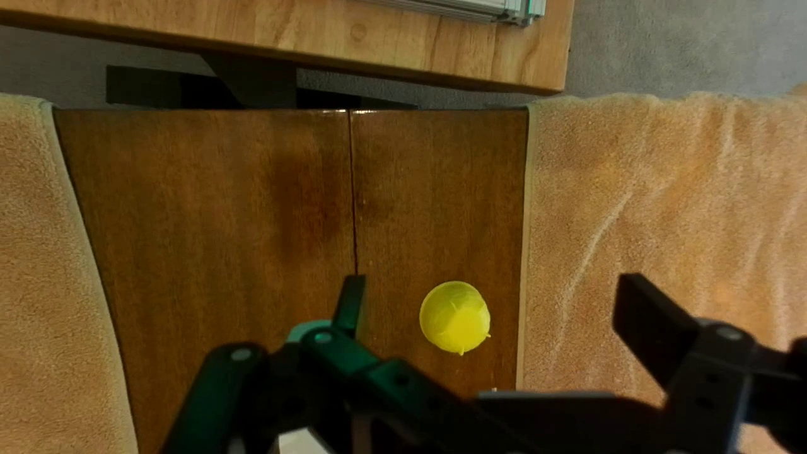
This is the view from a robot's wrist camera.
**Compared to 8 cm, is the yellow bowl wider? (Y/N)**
N

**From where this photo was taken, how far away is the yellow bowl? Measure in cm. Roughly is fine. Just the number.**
36

